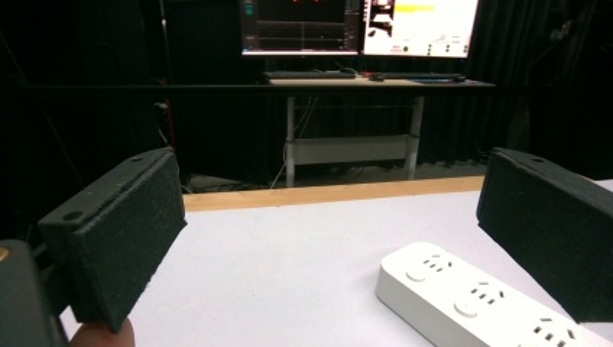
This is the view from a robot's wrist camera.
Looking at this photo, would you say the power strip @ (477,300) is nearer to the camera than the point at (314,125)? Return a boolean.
true
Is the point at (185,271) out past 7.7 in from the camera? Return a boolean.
true
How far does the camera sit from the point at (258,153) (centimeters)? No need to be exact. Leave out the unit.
208
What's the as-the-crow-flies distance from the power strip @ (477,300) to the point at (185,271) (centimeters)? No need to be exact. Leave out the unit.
25
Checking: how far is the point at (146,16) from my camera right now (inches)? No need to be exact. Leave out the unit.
72
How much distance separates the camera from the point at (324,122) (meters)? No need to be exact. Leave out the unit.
2.35
